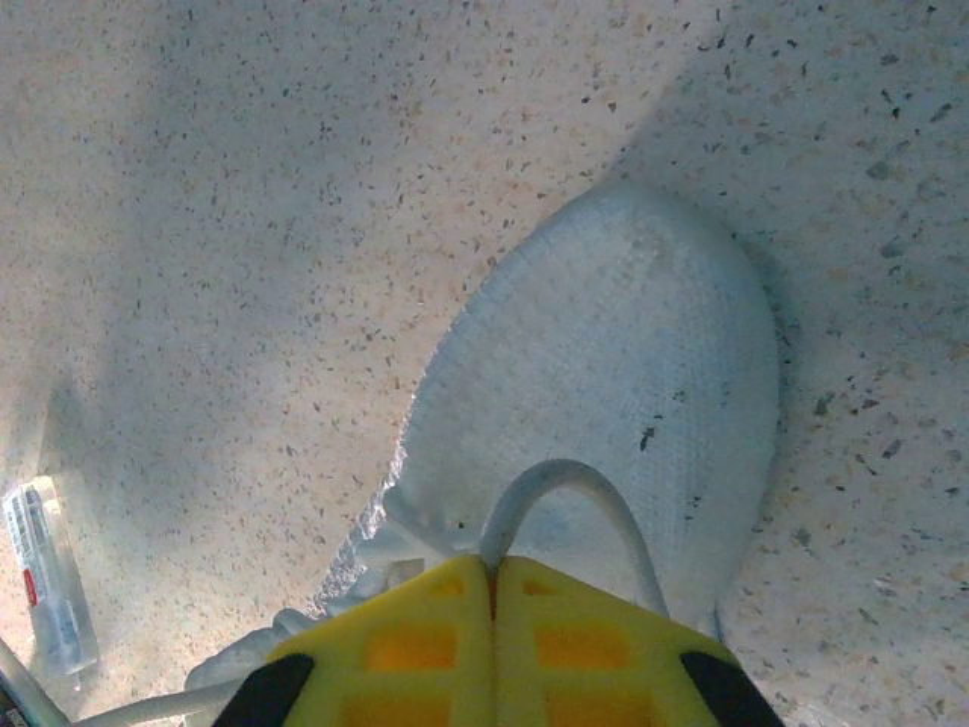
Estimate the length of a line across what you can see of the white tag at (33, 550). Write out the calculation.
Actual size: about 7.2 cm
Endpoints: (16, 490), (47, 596)
Size in pixels = sqrt((47 - 16)^2 + (596 - 490)^2) = 110 px
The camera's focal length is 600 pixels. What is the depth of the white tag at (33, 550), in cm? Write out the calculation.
Distance = focal length * actual size / size in pixels = 600 * 7.2 / 110 = 39.3 cm
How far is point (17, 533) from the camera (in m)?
0.383
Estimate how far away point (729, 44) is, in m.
0.142
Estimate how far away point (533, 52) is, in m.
0.171
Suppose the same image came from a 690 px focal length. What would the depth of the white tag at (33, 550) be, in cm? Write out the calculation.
Distance = focal length * actual size / size in pixels = 690 * 7.2 / 110 = 45.2 cm
